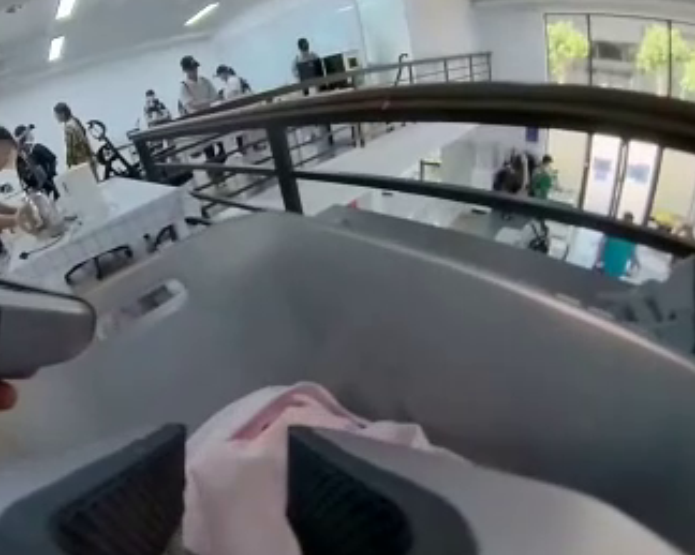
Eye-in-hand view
- Please compare the spot at (522, 262) and the spot at (164, 219) and say which is nearer to the camera. Answer in a sentence.
- The spot at (522, 262) is the nearer one.
- How far do you reckon the spot at (483, 95) is from the spot at (528, 277)? Tell me briefly.
- About 353 mm apart.
- The spot at (483, 95) and the spot at (372, 99): which is further from the camera? Answer in a sentence.
- It's the spot at (372, 99).
- In this picture, how far from the camera is the spot at (528, 277)? Tell me briefly.
- Approximately 544 mm.
- The spot at (370, 200) — depth? Tell me briefly.
- Depth: 4101 mm.
- What distance separates the spot at (170, 198) from the camera? Tell me briefly.
- 1220 mm.
- how far is the spot at (170, 198) from the spot at (372, 99) in real life
Tell me briefly.
- ~963 mm
- Determine the distance from the spot at (164, 219) to the spot at (370, 200). Tell me briefly.
- Close to 3155 mm.
